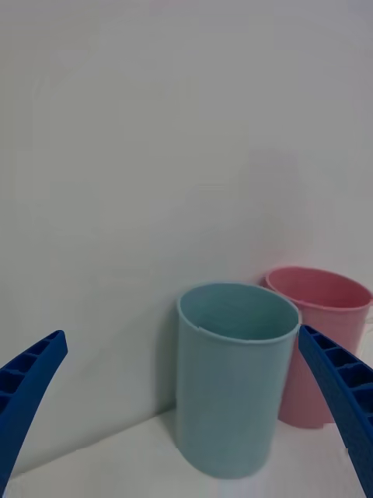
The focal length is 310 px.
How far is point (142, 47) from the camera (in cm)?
34.0
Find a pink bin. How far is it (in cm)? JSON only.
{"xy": [342, 310], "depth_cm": 42.3}
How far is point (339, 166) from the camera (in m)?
0.559
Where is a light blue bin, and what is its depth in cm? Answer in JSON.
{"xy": [233, 359], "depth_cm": 35.2}
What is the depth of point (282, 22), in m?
0.421
